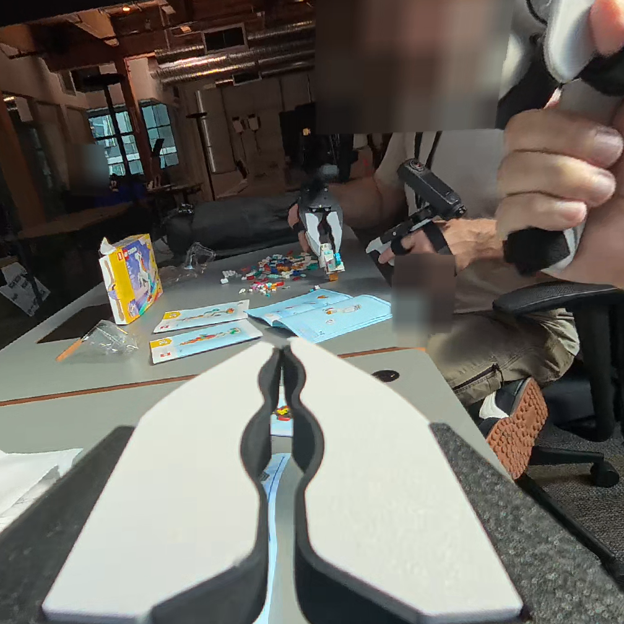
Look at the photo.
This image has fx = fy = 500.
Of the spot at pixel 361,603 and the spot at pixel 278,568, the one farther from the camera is the spot at pixel 278,568.
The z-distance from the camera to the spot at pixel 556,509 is forty-four inches.
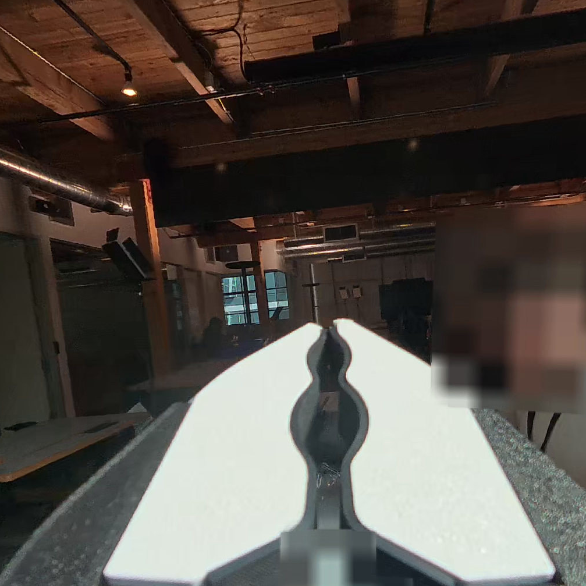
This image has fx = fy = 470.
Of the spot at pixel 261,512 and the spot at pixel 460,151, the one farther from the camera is the spot at pixel 460,151.
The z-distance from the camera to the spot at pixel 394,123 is one hundred ninety-nine inches.
